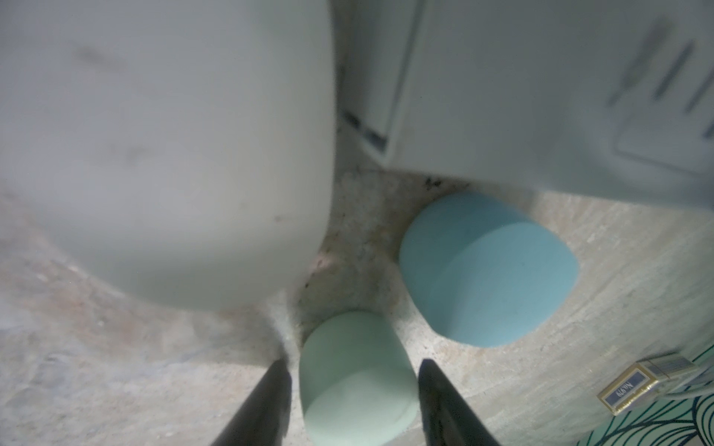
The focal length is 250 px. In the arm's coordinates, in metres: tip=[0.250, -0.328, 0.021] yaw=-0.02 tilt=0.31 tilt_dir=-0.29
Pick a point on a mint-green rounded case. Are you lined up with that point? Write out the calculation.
Mint-green rounded case: at (354, 378)
Going straight down, the gripper lands at: (352, 368)
Error right in the image: about -0.002 m
Error up in the image: about 0.018 m, after correcting for the viewing angle (in raw pixels, the point is below the landing spot)
Image right, in the arm's axes = (cos(yaw), sin(yaw)) = (cos(-0.02), sin(-0.02)) = (1.000, -0.020)
Image up, in the arm's axes = (-sin(yaw), cos(yaw)) = (0.020, 1.000)
Move = error right * image right + error up * image up = -0.002 * (1.000, -0.020) + 0.018 * (0.020, 1.000) = (-0.002, 0.018) m
Goal = tip + move = (0.250, -0.328) + (-0.002, 0.018) = (0.248, -0.310) m
Distance to move = sqrt((-0.002)^2 + 0.018^2) = 0.018 m
Lined up (within 0.02 m)? 0.018 < 0.02, so yes
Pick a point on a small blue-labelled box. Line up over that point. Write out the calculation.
Small blue-labelled box: at (633, 390)
Going straight down, the gripper lands at: (352, 368)
Error right in the image: about 0.294 m
Error up in the image: about -0.169 m
Image right, in the arm's axes = (cos(yaw), sin(yaw)) = (cos(-0.02), sin(-0.02)) = (1.000, -0.020)
Image up, in the arm's axes = (-sin(yaw), cos(yaw)) = (0.020, 1.000)
Move = error right * image right + error up * image up = 0.294 * (1.000, -0.020) + (-0.169) * (0.020, 1.000) = (0.291, -0.175) m
Goal = tip + move = (0.250, -0.328) + (0.291, -0.175) = (0.541, -0.503) m
Distance to move = sqrt(0.291^2 + (-0.175)^2) = 0.340 m
Lined up before moving (within 0.02 m)? 0.340 >= 0.02, so no
